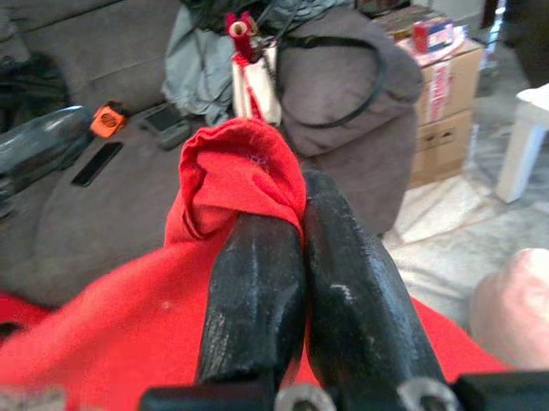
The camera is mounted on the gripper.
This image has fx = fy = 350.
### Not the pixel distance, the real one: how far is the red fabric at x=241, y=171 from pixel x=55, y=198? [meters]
I'd say 0.994 m.

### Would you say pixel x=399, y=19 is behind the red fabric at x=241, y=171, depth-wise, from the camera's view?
Yes

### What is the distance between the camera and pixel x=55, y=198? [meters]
Pixel x=55, y=198 sits about 0.896 m away.

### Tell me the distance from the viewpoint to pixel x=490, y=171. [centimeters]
Its depth is about 113.7 cm.

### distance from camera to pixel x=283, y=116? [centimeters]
Estimated at 75.7 cm.

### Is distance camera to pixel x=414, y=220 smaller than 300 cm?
Yes

